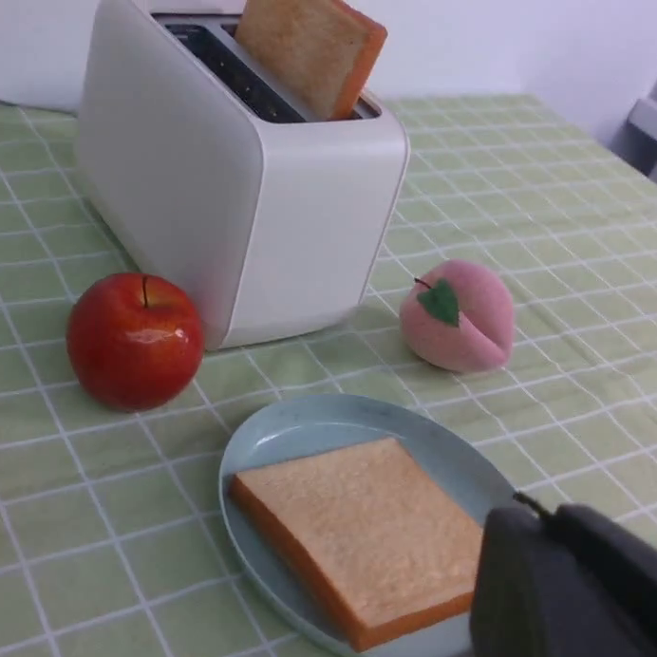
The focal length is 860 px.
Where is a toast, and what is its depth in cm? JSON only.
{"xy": [359, 520], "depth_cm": 45.2}
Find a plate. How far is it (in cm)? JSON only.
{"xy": [304, 425], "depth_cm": 53.7}
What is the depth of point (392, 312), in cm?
67.8
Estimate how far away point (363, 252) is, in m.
0.554
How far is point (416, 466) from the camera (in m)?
0.500
